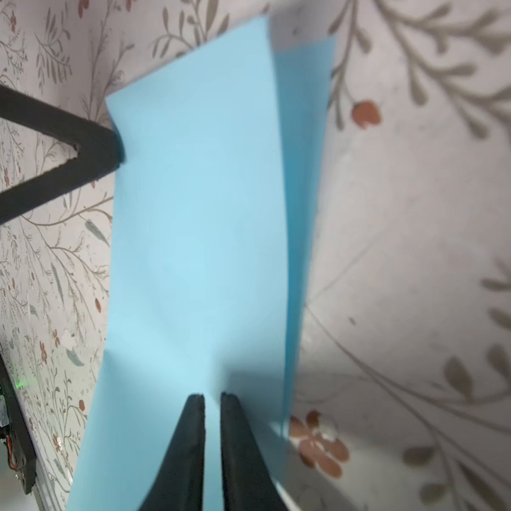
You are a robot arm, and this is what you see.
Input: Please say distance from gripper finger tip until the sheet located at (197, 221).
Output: 5.9 cm
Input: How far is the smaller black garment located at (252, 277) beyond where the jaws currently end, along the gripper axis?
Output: not in the image
